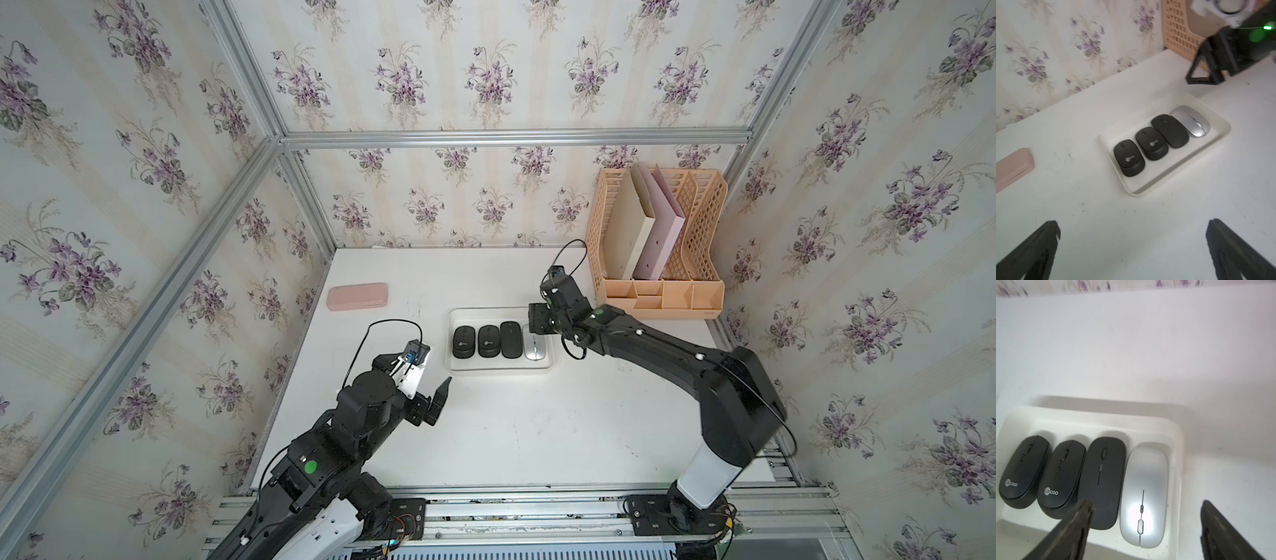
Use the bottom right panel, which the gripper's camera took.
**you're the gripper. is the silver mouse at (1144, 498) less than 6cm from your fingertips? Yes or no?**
No.

